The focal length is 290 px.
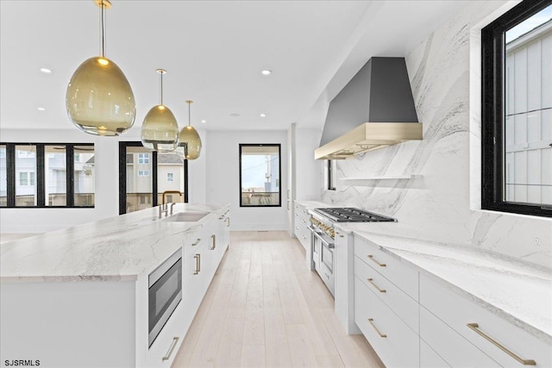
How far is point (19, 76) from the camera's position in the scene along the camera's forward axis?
3.83 meters

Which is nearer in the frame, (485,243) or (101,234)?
(485,243)

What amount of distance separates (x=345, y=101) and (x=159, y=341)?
120 inches

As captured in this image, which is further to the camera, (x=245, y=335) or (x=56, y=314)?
(x=245, y=335)

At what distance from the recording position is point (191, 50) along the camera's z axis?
308 cm

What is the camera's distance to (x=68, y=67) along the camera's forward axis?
3547mm

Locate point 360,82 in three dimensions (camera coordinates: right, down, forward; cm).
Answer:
(88, -106, 305)

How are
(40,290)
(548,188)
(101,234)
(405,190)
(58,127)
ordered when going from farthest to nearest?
1. (58,127)
2. (405,190)
3. (101,234)
4. (548,188)
5. (40,290)

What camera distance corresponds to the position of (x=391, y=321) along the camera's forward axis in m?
1.75

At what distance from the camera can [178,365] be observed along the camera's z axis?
80.3 inches

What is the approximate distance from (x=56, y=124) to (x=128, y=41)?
5.60 metres

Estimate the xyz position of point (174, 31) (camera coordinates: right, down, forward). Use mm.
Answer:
(-921, -1387, 2670)

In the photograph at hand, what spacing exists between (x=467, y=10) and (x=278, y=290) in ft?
10.1

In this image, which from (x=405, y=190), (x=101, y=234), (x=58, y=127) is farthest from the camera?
(x=58, y=127)

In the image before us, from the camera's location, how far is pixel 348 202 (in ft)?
14.9

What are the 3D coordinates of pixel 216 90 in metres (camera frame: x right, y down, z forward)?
(-0.91, -1.42, 4.47)

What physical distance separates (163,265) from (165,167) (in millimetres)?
6501

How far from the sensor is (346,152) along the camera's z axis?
399 centimetres

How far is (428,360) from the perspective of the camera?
1.36m

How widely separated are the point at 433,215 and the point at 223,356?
6.28 feet

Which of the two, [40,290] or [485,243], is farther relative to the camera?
[485,243]

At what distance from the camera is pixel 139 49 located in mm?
3027

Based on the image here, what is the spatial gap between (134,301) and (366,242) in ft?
4.99
